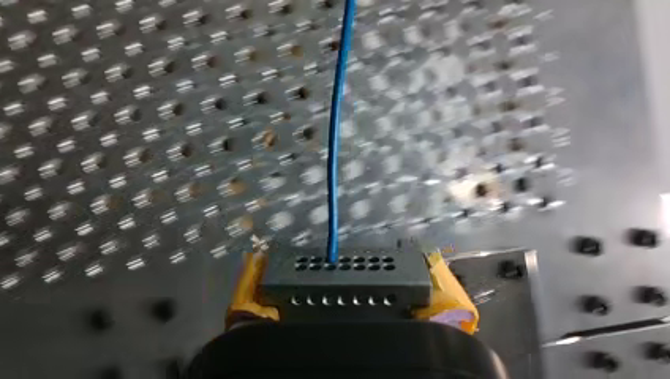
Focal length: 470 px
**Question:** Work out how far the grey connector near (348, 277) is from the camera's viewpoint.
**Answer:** 11.6 cm

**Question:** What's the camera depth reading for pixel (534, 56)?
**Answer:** 23.2 cm

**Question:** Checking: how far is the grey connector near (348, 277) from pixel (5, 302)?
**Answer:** 19.7 cm

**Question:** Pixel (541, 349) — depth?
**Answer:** 23.7 cm

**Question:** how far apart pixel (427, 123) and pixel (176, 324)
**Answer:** 15.6 cm

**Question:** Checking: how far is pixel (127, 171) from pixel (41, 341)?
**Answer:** 9.2 cm

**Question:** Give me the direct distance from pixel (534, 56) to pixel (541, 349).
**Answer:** 14.4 cm

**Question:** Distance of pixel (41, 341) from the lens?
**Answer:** 22.8 cm

